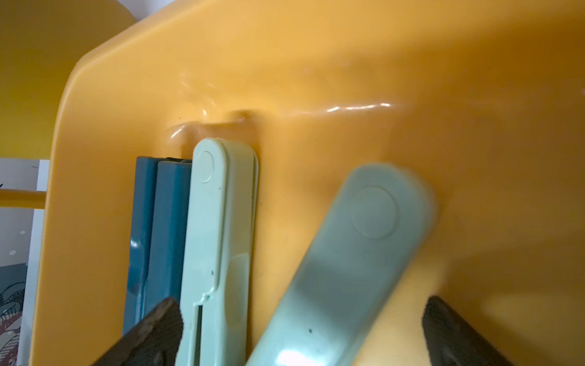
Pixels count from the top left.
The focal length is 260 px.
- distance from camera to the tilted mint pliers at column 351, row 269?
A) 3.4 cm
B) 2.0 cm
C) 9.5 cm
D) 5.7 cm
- C
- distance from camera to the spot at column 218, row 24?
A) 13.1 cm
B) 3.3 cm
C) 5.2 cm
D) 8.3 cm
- D
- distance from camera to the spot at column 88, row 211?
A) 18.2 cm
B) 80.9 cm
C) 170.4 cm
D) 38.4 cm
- A
